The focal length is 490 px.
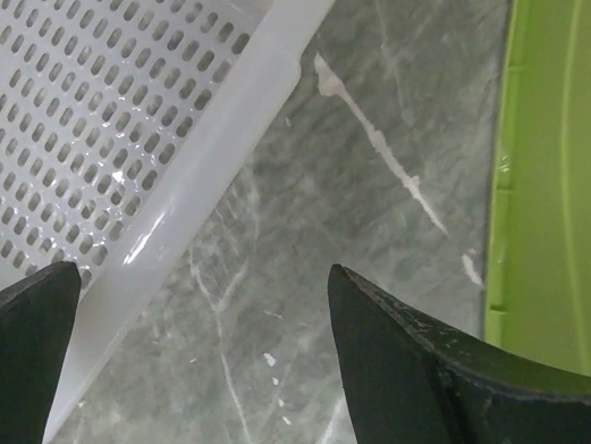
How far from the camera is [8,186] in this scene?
0.833 feet

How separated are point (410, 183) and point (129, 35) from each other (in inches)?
6.14

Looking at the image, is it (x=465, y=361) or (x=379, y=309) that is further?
(x=379, y=309)

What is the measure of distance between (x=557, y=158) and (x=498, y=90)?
0.050m

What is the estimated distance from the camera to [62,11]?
9.50 inches

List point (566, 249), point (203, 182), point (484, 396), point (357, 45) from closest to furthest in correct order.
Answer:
point (484, 396), point (203, 182), point (566, 249), point (357, 45)

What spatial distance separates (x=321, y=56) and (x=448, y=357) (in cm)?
17.9

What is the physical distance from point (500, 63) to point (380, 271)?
0.343 ft

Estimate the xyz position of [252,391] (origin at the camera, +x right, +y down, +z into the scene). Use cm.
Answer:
(-2.2, 8.4, 24.3)

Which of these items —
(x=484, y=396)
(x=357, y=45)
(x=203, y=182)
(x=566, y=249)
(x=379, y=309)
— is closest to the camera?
(x=484, y=396)

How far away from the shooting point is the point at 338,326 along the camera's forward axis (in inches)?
5.70

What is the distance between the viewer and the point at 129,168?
0.243 m

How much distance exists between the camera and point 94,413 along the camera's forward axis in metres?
0.254

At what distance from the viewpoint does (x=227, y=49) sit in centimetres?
23.6

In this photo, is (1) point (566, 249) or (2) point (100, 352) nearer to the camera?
(2) point (100, 352)

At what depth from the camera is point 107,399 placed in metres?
0.252

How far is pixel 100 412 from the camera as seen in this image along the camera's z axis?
0.253 meters

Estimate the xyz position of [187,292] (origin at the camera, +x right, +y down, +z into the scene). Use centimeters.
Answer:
(-5.5, 3.6, 24.5)

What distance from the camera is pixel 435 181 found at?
0.753 ft

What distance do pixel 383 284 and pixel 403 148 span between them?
2.47 inches

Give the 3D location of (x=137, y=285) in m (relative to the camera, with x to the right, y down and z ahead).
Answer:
(-0.046, 0.019, 0.138)

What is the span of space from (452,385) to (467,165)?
0.549ft

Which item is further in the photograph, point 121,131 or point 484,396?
point 121,131
